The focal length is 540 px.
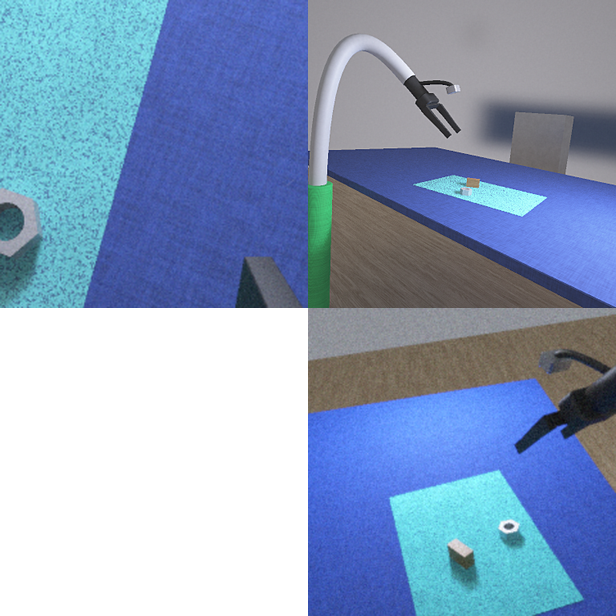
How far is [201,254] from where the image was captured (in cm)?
35.6

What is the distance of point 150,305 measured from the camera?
347mm

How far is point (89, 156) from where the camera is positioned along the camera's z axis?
37.0 cm

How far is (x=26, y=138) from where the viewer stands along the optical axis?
1.220 feet
